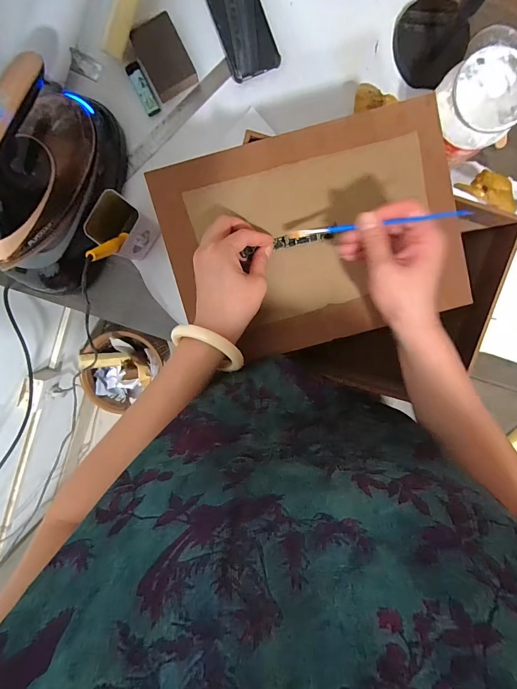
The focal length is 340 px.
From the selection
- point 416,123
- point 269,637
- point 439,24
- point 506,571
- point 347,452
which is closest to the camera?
point 269,637

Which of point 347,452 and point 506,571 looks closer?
point 506,571

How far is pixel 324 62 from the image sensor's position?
55.4 cm

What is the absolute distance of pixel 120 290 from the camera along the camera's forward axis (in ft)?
1.967

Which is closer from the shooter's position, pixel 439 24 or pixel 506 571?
pixel 506 571

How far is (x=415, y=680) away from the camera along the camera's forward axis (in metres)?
0.136

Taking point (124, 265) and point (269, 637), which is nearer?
point (269, 637)

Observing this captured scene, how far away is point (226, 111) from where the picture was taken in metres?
0.558

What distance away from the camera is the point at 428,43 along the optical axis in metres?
0.549

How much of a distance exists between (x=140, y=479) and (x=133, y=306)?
1.454 ft

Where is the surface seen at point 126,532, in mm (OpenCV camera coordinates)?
(-72, 102, 186)

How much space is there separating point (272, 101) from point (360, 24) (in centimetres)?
18.9

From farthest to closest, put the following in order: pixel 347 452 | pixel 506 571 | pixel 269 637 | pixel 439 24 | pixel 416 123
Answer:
1. pixel 439 24
2. pixel 416 123
3. pixel 347 452
4. pixel 506 571
5. pixel 269 637

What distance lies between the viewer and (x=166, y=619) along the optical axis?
0.495 ft

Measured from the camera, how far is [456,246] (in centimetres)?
40.2

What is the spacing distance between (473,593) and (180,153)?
63.6 cm

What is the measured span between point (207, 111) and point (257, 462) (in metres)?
0.577

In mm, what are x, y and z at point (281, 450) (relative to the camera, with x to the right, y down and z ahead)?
(16, 76, 247)

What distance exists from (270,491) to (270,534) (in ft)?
0.084

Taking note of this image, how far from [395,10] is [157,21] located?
1.238 feet

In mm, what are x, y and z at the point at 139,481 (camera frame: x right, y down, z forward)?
(-75, 87, 216)

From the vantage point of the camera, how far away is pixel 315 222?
15.50 inches

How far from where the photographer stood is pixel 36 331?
32.02 inches
